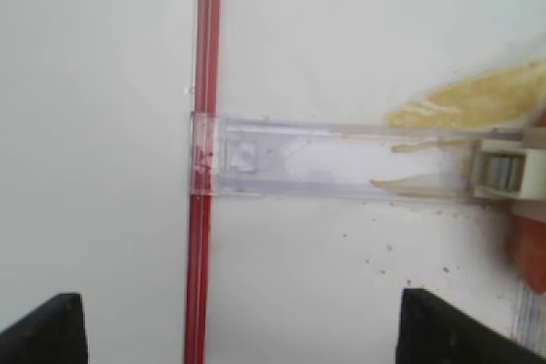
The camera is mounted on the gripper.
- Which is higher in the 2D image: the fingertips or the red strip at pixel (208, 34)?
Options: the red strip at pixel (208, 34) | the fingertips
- the red strip at pixel (208, 34)
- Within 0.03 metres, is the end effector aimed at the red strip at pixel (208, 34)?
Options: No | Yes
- No
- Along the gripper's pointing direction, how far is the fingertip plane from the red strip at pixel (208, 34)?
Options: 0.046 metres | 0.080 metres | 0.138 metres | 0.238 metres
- 0.138 metres
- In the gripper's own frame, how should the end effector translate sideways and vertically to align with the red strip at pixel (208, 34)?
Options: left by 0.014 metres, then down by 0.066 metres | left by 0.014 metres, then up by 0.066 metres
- left by 0.014 metres, then up by 0.066 metres
